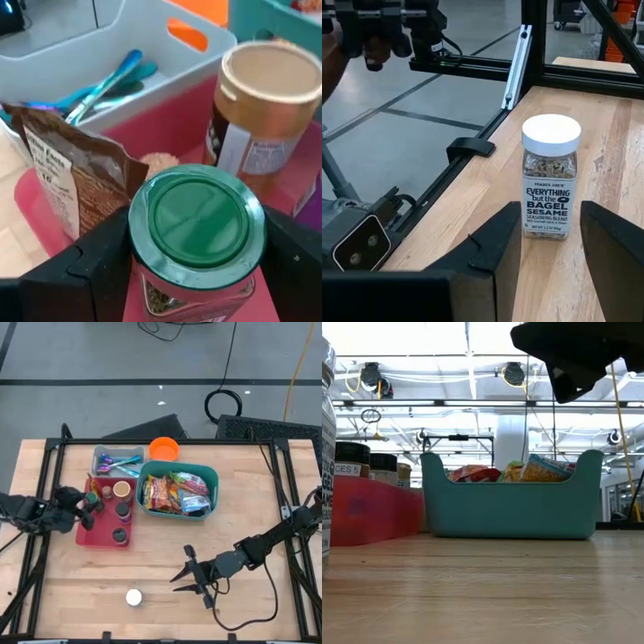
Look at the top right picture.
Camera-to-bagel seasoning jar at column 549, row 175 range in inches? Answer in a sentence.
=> From the lens, the bagel seasoning jar at column 549, row 175 is about 8.8 inches away.
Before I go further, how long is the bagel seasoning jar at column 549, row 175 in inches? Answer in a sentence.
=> At full length, the bagel seasoning jar at column 549, row 175 measures close to 4.4 inches.
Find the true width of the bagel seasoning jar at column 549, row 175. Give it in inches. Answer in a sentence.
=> The physical width of the bagel seasoning jar at column 549, row 175 comes out to 1.7 inches.
